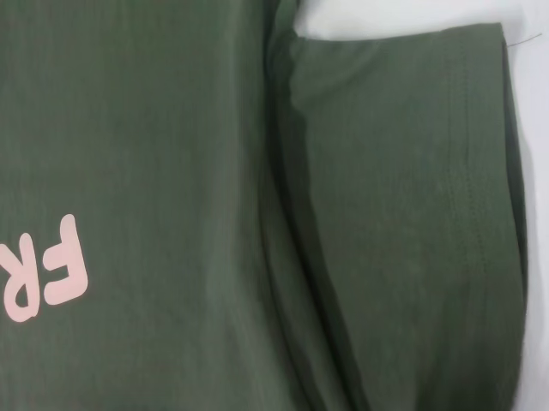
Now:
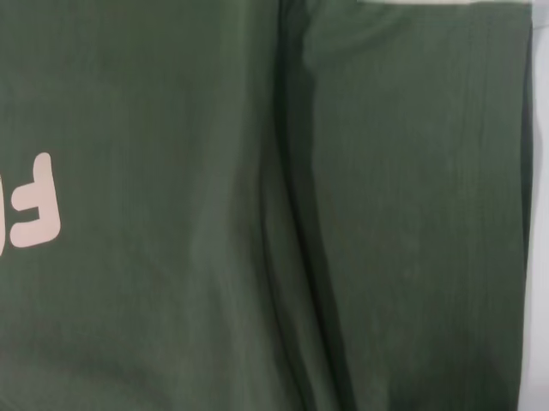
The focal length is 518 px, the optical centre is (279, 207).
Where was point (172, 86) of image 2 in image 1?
[177, 139]
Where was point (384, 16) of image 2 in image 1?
[362, 53]
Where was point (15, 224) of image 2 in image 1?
[47, 283]
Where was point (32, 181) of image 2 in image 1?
[59, 241]
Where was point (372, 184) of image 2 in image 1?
[369, 212]
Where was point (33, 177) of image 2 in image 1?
[60, 238]
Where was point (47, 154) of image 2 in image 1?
[71, 215]
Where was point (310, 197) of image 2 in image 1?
[311, 231]
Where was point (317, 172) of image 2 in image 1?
[316, 206]
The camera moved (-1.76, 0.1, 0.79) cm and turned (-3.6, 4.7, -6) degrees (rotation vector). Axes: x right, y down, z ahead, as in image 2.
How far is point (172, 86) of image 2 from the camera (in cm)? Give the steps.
Same point in image 1: (177, 139)
Lens distortion: small
With the camera's turn undone = (177, 139) rotated by (3.6, -4.7, 6) degrees = (140, 91)
Disparity in x = 140 - 172 = -32 px
Pixels from centre = 140 - 279 = -139 px
Depth = (focal length * move right - pixels from centre * move ahead) / disparity = (518 * (-1.76) - (-139) * 0.79) / (-32) = (-911.68 - (-109.81)) / (-32) = -801.87 / (-32) = 25.1 cm
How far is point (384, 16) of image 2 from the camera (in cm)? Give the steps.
Same point in image 1: (362, 53)
Lens distortion: small
With the camera's turn undone = (362, 53) rotated by (3.6, -4.7, 6) degrees = (338, 26)
Disparity in x = 338 - 384 = -46 px
Pixels from centre = 338 - 279 = 59 px
Depth = (focal length * move right - pixels from centre * move ahead) / disparity = (518 * (-1.76) - 59 * 0.79) / (-46) = (-911.68 - 46.61) / (-46) = -958.29 / (-46) = 20.8 cm
